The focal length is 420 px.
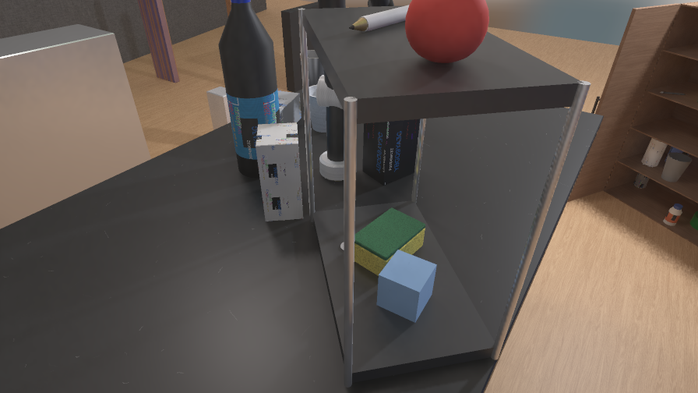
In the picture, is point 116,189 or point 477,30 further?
point 116,189

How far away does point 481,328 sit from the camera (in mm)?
491

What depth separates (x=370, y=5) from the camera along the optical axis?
0.962 meters

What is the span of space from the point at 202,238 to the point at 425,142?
0.504m

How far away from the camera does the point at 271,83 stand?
712 millimetres

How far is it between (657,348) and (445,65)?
1.475 meters

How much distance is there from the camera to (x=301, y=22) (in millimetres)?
509

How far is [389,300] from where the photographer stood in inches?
19.78

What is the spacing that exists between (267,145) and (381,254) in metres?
0.226

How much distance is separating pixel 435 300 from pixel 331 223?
20.4 cm

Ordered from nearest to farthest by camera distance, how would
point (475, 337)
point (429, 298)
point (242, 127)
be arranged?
point (475, 337) → point (429, 298) → point (242, 127)

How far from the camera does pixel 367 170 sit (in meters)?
0.797

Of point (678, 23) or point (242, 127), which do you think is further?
point (678, 23)

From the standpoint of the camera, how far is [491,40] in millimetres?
394

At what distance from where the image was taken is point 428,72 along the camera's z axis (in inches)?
12.51

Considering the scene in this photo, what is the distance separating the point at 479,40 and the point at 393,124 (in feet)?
1.305

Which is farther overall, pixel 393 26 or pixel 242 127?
pixel 242 127

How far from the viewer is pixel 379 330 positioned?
48.8 cm

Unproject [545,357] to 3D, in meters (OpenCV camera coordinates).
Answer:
(0.609, 0.498, 1.315)

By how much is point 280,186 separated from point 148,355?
0.285 meters

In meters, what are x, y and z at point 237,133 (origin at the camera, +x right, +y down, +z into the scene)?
(-0.197, -0.111, 0.749)

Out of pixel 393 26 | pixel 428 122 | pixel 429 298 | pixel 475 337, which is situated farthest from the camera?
pixel 428 122

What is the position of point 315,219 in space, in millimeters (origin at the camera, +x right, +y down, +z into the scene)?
(-53, 36, 659)
